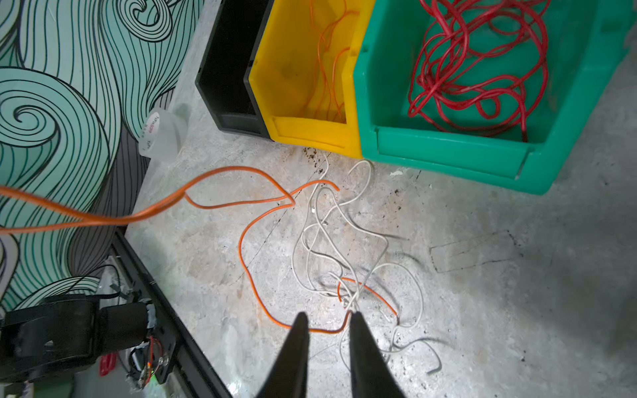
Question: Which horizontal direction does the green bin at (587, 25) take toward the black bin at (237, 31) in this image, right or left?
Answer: left

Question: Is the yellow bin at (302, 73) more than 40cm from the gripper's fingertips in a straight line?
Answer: nope

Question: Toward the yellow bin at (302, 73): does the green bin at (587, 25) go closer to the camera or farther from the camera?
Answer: farther

